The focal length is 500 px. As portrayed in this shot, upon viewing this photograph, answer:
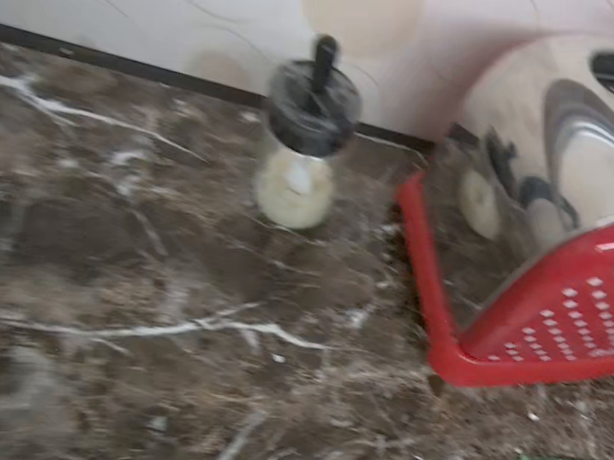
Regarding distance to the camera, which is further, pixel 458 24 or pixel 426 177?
pixel 458 24

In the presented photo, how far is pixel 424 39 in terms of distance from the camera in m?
0.46

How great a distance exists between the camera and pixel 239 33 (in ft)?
1.58

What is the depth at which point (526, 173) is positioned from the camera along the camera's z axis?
0.28 meters

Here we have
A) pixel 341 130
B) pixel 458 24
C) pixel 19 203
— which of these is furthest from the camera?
pixel 458 24

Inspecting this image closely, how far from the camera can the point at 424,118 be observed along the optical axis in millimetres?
523

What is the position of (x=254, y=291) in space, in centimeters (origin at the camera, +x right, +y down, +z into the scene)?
(-3.6, 4.4, 38.8)

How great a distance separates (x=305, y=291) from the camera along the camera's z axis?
394mm

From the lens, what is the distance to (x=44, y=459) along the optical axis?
0.32 metres

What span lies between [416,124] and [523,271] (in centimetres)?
28.8

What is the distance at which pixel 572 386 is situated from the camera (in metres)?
0.38

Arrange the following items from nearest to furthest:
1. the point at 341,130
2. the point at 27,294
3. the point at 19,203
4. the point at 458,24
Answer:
the point at 341,130, the point at 27,294, the point at 19,203, the point at 458,24

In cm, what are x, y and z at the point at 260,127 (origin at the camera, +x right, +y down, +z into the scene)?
(-3.6, -8.4, 47.3)

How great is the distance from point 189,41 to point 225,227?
7.12 inches

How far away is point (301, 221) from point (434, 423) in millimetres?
181

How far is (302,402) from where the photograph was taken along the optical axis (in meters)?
0.35

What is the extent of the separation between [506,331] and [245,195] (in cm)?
23.4

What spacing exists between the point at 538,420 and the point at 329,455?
17.1 centimetres

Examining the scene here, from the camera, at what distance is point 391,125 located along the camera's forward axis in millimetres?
535

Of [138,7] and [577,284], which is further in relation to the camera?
[138,7]

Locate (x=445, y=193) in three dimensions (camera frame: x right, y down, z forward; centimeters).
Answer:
(10.9, -2.6, 38.0)

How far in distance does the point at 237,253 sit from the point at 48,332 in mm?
127

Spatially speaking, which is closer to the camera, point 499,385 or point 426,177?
point 499,385
